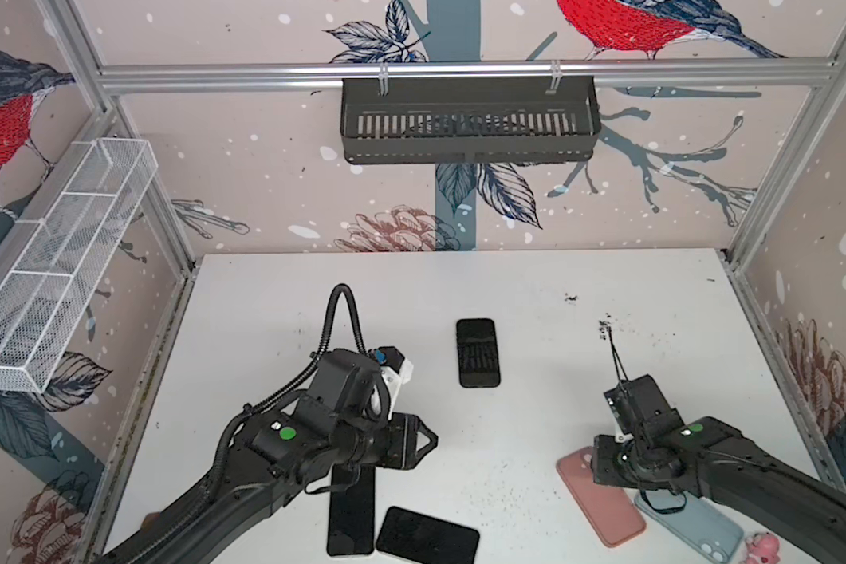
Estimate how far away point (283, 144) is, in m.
1.074
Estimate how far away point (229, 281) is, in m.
1.225
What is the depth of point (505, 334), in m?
1.097
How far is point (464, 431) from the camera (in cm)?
98.1
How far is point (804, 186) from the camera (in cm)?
109.0
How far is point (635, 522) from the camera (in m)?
0.875
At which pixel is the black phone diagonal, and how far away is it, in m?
(479, 365), 1.053 m
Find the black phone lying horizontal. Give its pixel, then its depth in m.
(426, 547), 0.832 m
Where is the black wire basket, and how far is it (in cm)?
(387, 120), 95.6 cm
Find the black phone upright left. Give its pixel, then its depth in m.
(352, 518), 0.878 m
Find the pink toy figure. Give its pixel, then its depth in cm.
(761, 558), 81.5 cm
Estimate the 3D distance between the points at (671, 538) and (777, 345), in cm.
50.7
